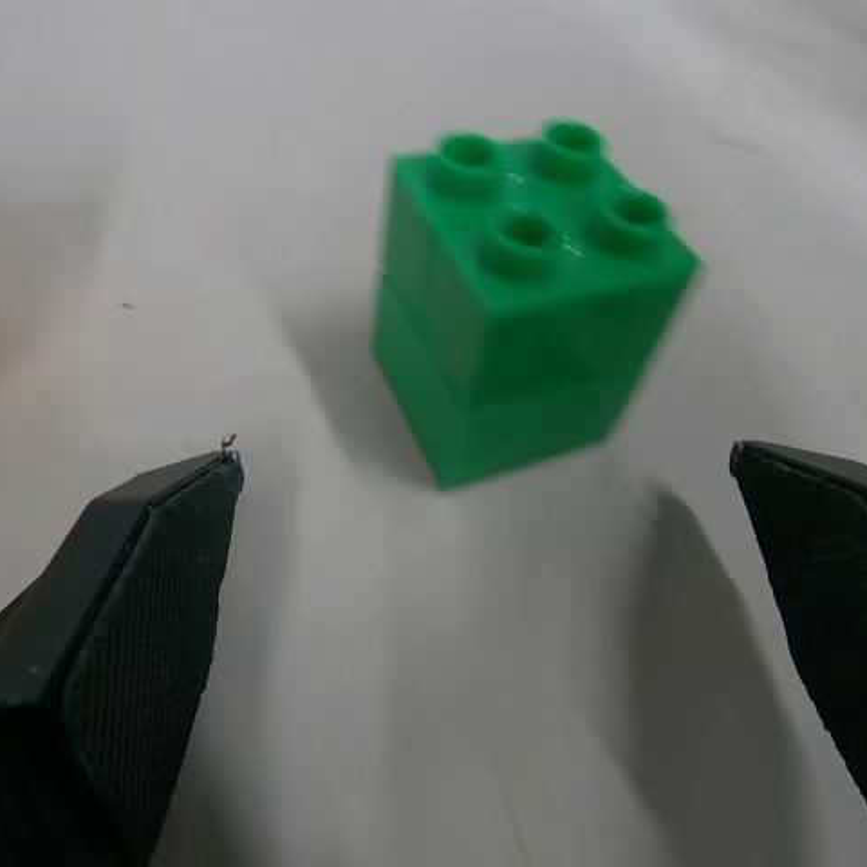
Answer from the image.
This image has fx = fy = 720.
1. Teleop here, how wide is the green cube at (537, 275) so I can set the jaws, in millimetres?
47
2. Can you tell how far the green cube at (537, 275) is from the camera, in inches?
3.3
